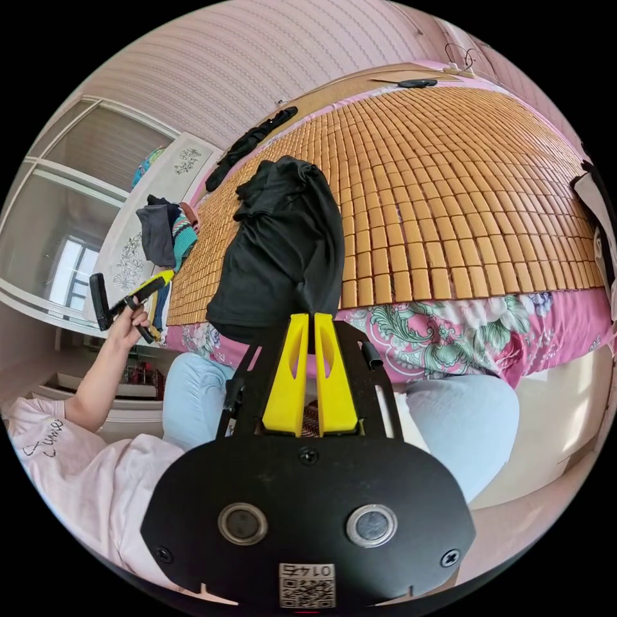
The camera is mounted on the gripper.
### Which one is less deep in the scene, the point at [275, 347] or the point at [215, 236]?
point at [275, 347]

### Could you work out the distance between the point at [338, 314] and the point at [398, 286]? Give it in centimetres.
9.1

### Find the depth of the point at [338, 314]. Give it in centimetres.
25.3

